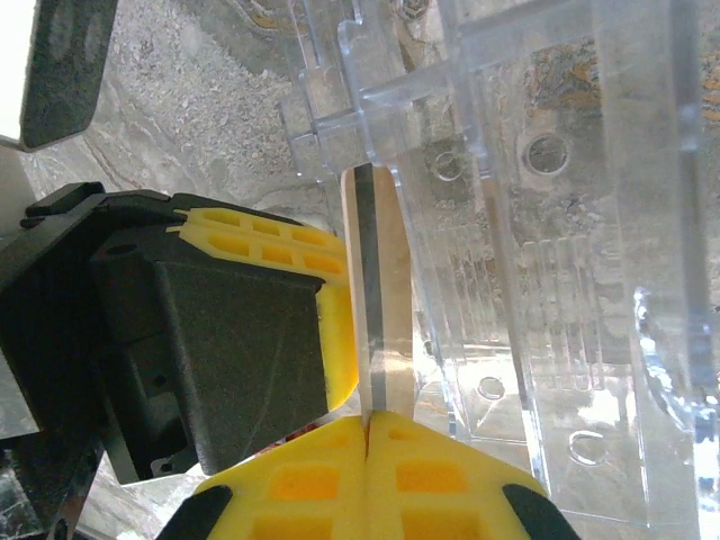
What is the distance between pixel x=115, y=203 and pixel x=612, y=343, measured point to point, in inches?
Looks like 6.3 inches.
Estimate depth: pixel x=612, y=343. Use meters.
0.150 meters from the camera.
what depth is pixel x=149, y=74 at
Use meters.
Pixel x=149, y=74 sits about 0.199 meters away.
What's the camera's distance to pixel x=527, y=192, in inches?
Around 5.6 inches.
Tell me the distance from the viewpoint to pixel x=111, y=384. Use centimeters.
About 9.9 centimeters from the camera.
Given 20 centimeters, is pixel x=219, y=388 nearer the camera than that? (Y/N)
Y
